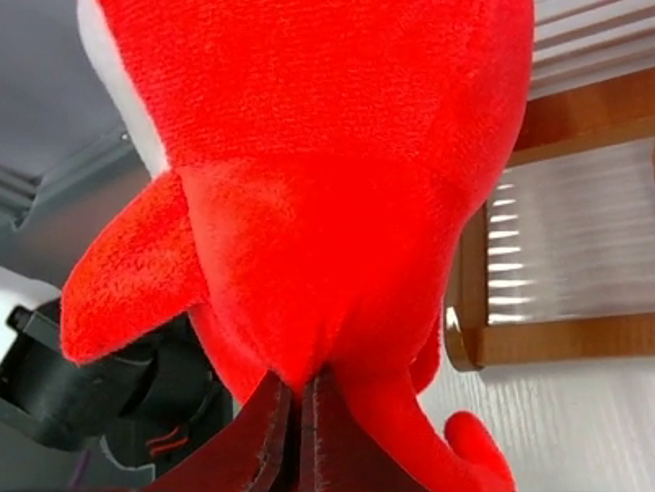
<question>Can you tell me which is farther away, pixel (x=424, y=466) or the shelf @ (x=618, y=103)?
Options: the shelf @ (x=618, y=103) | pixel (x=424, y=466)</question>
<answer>the shelf @ (x=618, y=103)</answer>
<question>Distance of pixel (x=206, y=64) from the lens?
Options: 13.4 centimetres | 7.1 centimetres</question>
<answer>13.4 centimetres</answer>
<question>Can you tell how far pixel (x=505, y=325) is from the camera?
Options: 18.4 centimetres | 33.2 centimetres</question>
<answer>33.2 centimetres</answer>
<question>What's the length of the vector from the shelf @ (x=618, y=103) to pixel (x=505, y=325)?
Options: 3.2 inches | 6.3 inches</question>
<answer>6.3 inches</answer>
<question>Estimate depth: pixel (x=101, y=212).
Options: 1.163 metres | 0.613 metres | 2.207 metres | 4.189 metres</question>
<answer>0.613 metres</answer>
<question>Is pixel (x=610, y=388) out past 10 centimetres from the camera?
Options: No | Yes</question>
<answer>Yes</answer>
